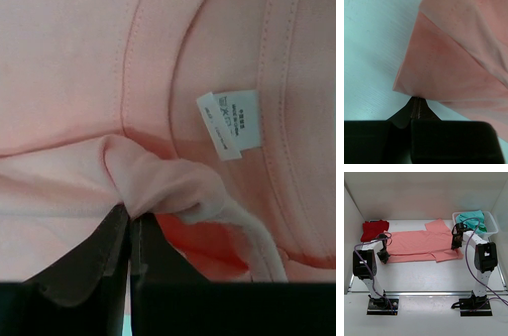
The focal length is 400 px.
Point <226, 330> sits 3 centimetres from the camera.
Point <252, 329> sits 3 centimetres from the camera.
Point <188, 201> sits 14 centimetres from the camera.
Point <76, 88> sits 16 centimetres from the camera.
